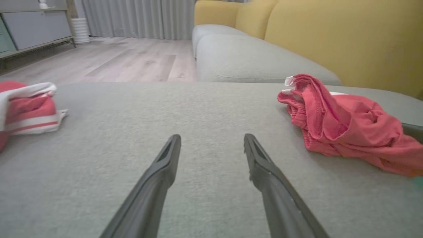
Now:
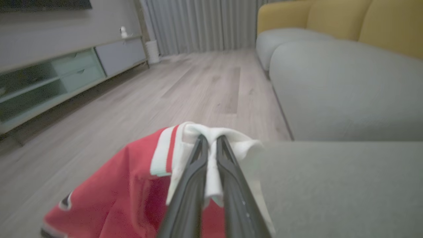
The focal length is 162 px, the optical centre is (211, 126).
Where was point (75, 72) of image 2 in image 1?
out of view
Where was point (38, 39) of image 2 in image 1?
out of view
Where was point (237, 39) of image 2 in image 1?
[177, 30]
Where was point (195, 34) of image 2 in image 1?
[133, 18]
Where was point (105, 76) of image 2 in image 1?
[16, 50]
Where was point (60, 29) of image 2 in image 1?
out of view
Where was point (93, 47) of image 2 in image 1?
[2, 14]
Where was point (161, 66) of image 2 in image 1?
[90, 47]
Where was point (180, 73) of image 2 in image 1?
[112, 55]
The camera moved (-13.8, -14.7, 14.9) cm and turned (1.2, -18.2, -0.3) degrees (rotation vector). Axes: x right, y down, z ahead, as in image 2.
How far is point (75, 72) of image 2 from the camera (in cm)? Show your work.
Same point in image 1: out of view, so can't triangulate
Depth ≈ 143.3 cm
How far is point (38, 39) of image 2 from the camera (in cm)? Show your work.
Same point in image 1: out of view, so can't triangulate
Depth ≈ 139.9 cm
